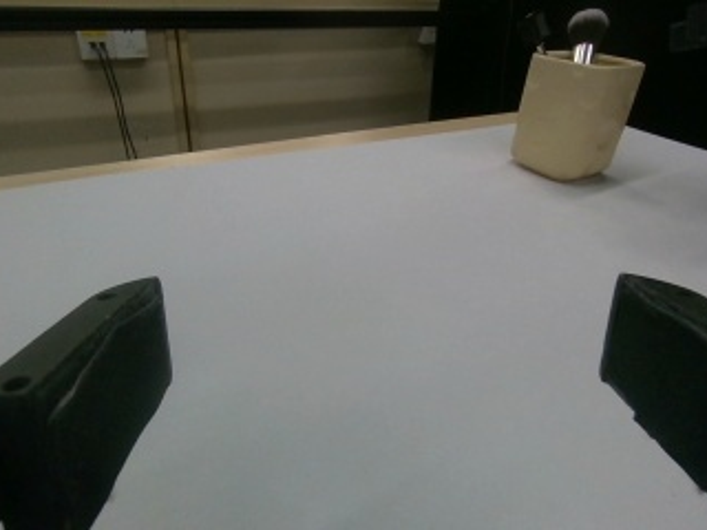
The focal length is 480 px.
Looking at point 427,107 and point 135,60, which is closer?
point 135,60

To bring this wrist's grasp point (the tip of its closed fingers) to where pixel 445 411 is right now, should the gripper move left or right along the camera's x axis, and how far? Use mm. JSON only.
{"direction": "right", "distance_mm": 37}

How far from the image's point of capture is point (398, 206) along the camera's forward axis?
41.1 cm

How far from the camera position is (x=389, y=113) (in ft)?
6.239

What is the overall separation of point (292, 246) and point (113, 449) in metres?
0.273

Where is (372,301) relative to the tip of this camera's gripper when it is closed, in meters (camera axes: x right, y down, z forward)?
(0.005, 0.015, 0.181)

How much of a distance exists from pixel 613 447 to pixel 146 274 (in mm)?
274

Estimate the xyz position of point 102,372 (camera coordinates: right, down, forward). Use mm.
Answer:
(-38, 16, 70)

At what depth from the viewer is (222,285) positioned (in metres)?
0.299

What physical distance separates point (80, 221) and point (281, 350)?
0.212 metres

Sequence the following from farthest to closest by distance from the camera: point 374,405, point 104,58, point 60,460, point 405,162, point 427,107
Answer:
1. point 427,107
2. point 104,58
3. point 405,162
4. point 374,405
5. point 60,460

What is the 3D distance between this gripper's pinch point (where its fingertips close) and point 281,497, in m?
0.115

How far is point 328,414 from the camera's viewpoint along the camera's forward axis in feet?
0.723

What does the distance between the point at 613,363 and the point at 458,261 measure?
24.9cm

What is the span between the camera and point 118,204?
1.253 ft

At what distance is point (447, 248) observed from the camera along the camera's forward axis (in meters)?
0.355

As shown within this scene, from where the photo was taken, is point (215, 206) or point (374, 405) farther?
point (215, 206)

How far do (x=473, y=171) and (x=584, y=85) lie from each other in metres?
0.121

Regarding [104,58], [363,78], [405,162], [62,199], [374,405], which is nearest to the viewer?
[374,405]

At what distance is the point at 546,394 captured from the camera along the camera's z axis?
0.788ft

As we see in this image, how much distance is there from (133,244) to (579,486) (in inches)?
11.91

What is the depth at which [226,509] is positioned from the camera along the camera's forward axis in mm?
180

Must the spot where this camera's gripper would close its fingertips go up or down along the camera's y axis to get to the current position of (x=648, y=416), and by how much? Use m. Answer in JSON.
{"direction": "down", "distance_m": 0.019}

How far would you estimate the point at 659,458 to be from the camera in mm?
213

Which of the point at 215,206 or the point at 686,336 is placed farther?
the point at 215,206

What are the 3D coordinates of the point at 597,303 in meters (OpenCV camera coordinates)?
(0.155, 0.024, 0.308)

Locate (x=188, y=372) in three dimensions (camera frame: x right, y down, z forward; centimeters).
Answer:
(-8.2, 5.3, 23.6)
